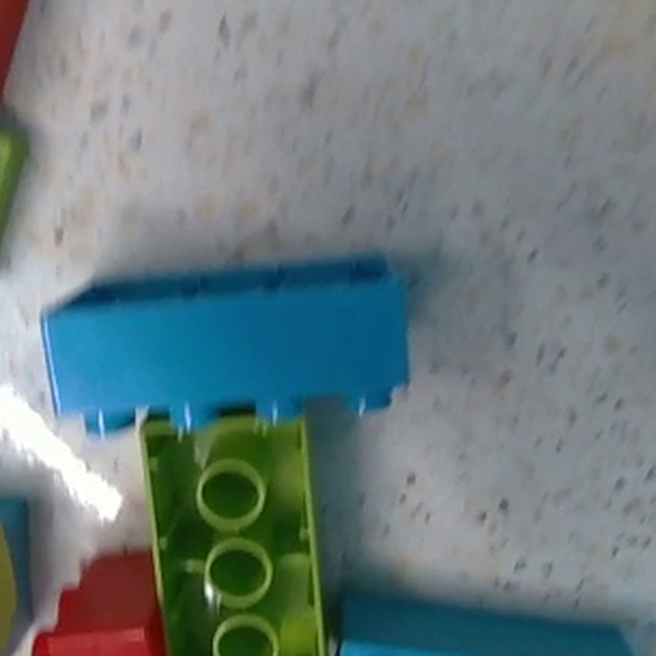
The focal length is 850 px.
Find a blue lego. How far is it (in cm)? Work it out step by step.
Position in the image: (188, 345)
Edge pixels: (49, 365), (404, 330)
Span in pixels = sqrt((404 - 49)**2 + (365 - 330)**2) = 357 px
Physical span ~ 6.2 cm
Depth = focal length * physical span / span in pixels = 850 * 6.2 / 357 = 14.8 cm
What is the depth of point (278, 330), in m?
0.15
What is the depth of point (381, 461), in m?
0.18
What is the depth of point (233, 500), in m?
0.17
